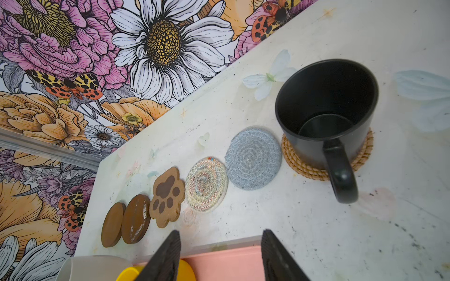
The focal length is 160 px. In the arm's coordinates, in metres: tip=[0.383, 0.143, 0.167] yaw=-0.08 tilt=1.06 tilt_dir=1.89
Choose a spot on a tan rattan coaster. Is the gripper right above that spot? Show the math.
Tan rattan coaster: at (314, 174)
Spot straight below the gripper: (286, 234)
Offset right in the picture ≈ 0.051 m
Offset up in the picture ≈ 0.068 m
Picture right, in the arm's axes = (cos(yaw), sin(yaw)) = (cos(-0.08), sin(-0.08)) = (0.997, -0.080)
Picture up, in the arm's axes = (-sin(yaw), cos(yaw)) = (0.080, 0.997)
Move = offset right × picture right + offset up × picture up = 0.051 × (0.997, -0.080) + 0.068 × (0.080, 0.997) = (0.056, 0.064) m
Goal = tip + move = (0.383, 0.143) + (0.056, 0.064) = (0.439, 0.207) m
Length of the move = √(0.056² + 0.064²) = 0.085 m
Lined up (within 0.02 m)? 0.085 ≥ 0.02, so no
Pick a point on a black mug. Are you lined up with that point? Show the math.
Black mug: at (327, 97)
Spot straight below the gripper: (286, 234)
Offset right in the picture ≈ 0.088 m
Offset up in the picture ≈ 0.140 m
Picture right, in the arm's axes = (cos(yaw), sin(yaw)) = (cos(-0.08), sin(-0.08)) = (0.997, -0.080)
Picture up, in the arm's axes = (-sin(yaw), cos(yaw)) = (0.080, 0.997)
Move = offset right × picture right + offset up × picture up = 0.088 × (0.997, -0.080) + 0.140 × (0.080, 0.997) = (0.099, 0.133) m
Goal = tip + move = (0.383, 0.143) + (0.099, 0.133) = (0.482, 0.276) m
Length of the move = √(0.099² + 0.133²) = 0.166 m
Lined up (within 0.02 m)? 0.166 ≥ 0.02, so no
